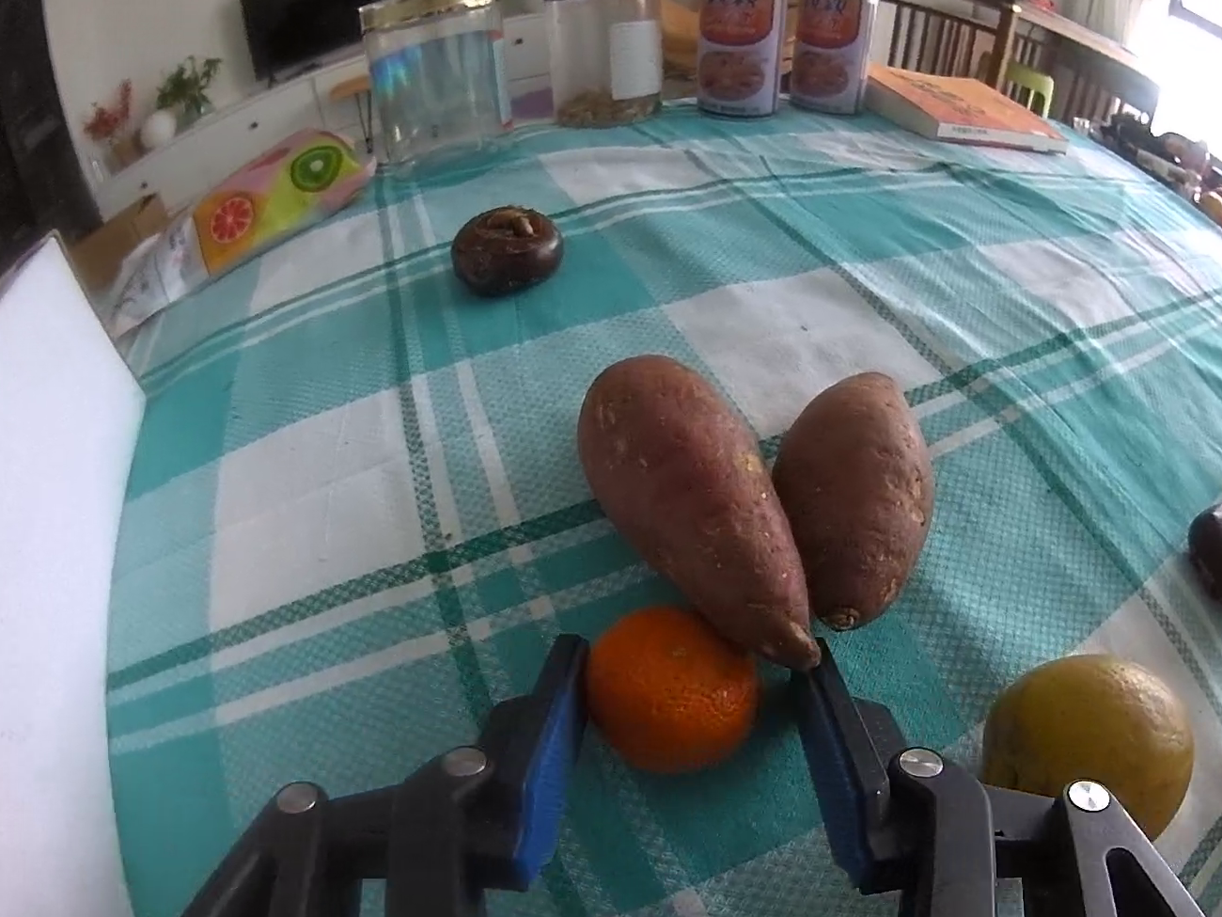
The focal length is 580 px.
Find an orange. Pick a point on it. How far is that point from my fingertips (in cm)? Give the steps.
Where the fingertips would meet: at (685, 653), depth ≈ 13.1 cm
Orange: at (671, 687), depth ≈ 10.1 cm
Ahead = object depth − fingertip depth = 10.1 − 13.1 = -3.0 cm
Right of the fingertips ≈ -0.3 cm
Down from the fingertips ≈ -0.1 cm
Straight-line distance = √(ahead² + right² + down²) = √((-3.0)² + (-0.3)² + (-0.1)²) = 3.0 cm
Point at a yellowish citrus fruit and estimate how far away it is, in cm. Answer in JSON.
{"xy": [1088, 749], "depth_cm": 7.7}
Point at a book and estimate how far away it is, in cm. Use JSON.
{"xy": [962, 110], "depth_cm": 37.9}
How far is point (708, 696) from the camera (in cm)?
10.2
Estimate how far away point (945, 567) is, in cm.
14.4
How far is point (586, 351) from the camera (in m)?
0.193
